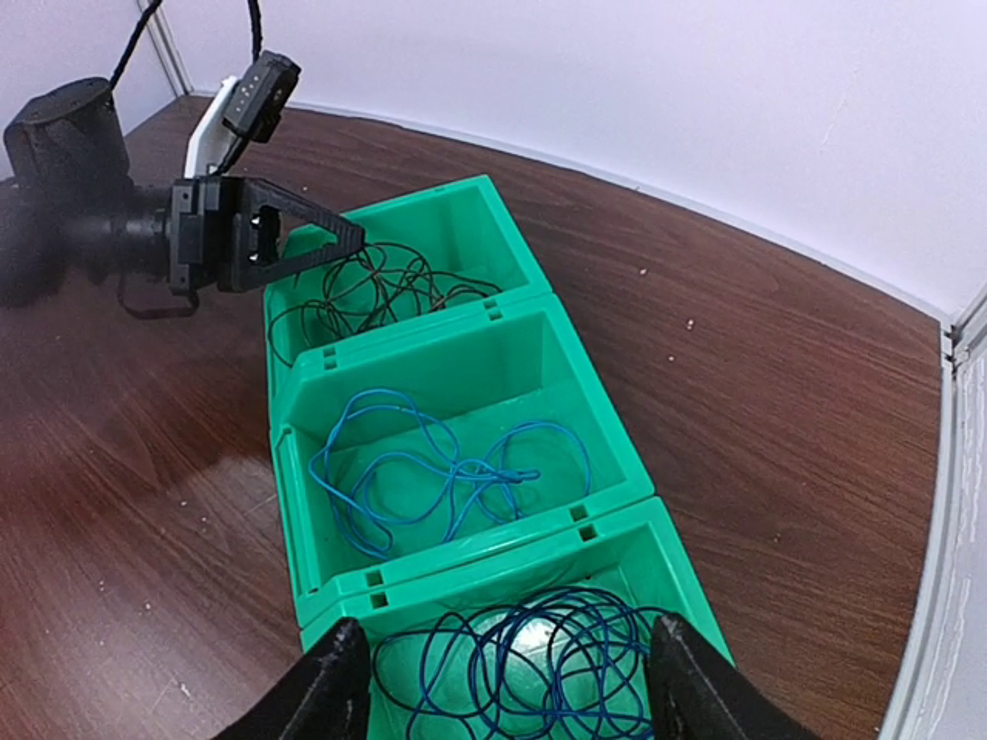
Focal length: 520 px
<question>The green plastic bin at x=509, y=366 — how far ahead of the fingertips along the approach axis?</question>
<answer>0.212 m</answer>
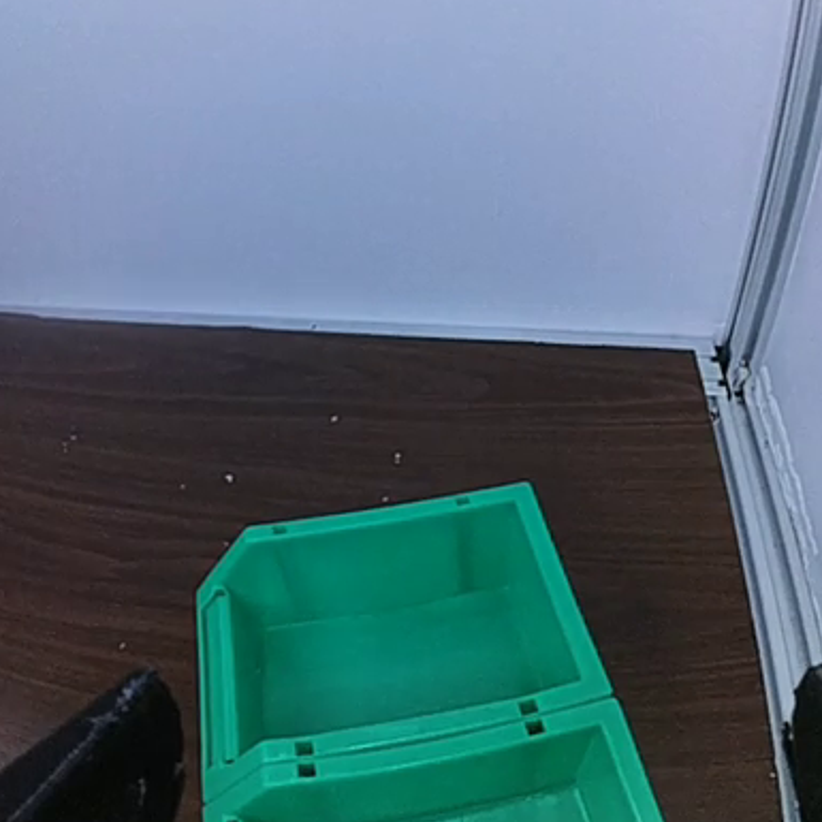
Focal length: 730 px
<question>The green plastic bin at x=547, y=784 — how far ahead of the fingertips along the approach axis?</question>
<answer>0.119 m</answer>
